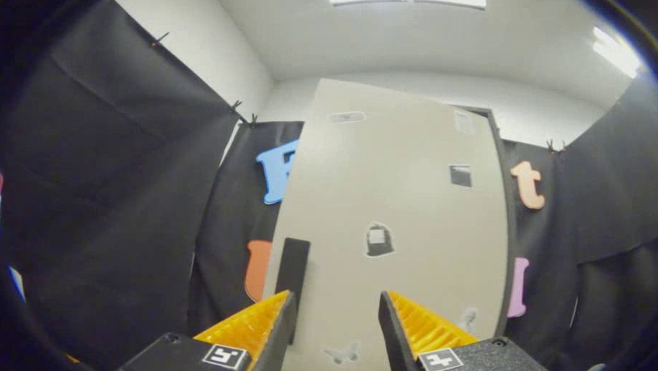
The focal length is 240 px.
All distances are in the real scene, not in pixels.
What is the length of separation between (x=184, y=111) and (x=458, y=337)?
128.9cm

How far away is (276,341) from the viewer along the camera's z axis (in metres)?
0.090

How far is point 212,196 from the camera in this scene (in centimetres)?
88.7

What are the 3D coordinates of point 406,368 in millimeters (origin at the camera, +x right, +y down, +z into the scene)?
(32, 87, 64)

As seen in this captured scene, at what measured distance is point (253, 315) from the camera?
10.7 cm

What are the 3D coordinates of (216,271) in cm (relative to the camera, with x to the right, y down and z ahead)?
(-43.6, 35.9, 75.2)

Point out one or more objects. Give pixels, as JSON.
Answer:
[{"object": "grey door", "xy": [403, 242]}, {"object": "dark handle", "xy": [292, 267]}]

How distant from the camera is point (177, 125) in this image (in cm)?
90.6

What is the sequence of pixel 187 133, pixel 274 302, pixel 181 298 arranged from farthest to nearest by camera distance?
pixel 187 133, pixel 181 298, pixel 274 302

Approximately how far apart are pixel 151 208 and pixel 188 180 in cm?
21.1

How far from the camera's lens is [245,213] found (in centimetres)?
87.5

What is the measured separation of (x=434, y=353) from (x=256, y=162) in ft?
3.315

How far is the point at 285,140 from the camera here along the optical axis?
1054 millimetres

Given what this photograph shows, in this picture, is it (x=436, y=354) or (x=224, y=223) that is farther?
(x=224, y=223)

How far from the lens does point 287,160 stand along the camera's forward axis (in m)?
0.972

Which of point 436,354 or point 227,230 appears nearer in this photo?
point 436,354

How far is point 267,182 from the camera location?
0.920m

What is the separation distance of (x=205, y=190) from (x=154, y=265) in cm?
40.6
